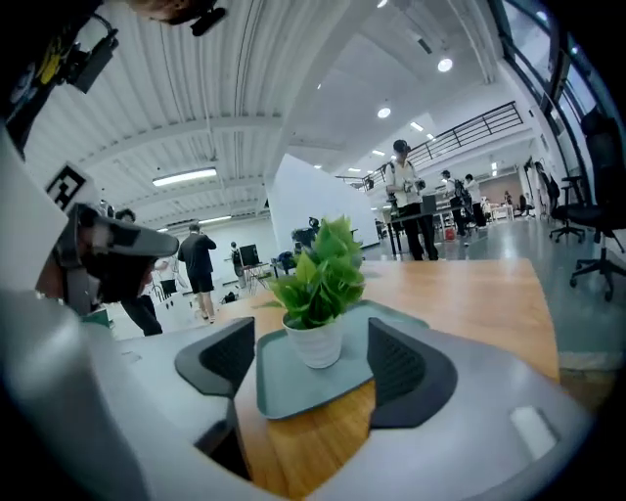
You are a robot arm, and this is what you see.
[request] Find the depth of the white pot at pixel (318, 341). Report lengths in meters. Just the number.
[reply] 0.21
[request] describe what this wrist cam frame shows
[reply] A gripper with dark jaw pads is open in front of a leafy green plant in a white pot on a grey-green tray on a wooden table, with several people and office chairs in a large bright room behind.
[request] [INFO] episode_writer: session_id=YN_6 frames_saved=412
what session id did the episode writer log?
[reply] The logged session id is YN_6.
[request] ok so the surface at (319, 337) and the surface at (229, 167), which one is further away from the camera in this shot
[reply] surface at (229, 167)
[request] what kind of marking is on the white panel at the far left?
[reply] black and white square fiducial tag
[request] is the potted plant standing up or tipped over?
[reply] The potted plant is standing upright.
[request] which is nearer, the surface at (303, 204) or the surface at (245, 163)
[reply] surface at (245, 163)
